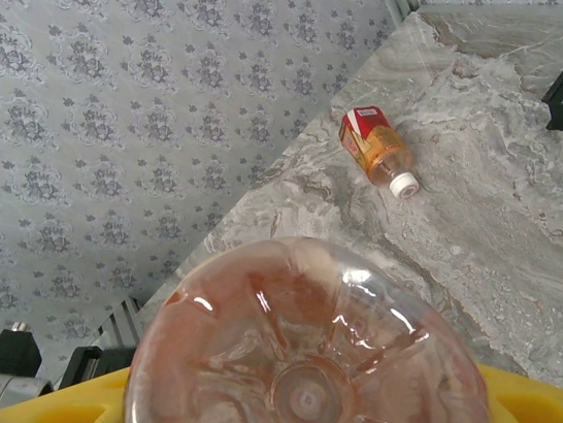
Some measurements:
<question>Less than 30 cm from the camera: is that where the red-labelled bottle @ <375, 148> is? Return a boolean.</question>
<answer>False</answer>
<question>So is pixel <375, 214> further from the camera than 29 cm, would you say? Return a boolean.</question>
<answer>True</answer>
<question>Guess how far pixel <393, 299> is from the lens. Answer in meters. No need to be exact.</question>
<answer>0.07 m.</answer>
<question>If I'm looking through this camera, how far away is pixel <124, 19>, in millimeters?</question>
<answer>544 mm.</answer>
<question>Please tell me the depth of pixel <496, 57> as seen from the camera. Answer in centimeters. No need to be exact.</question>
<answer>53 cm.</answer>
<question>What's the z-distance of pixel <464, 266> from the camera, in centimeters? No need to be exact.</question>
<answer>39 cm.</answer>
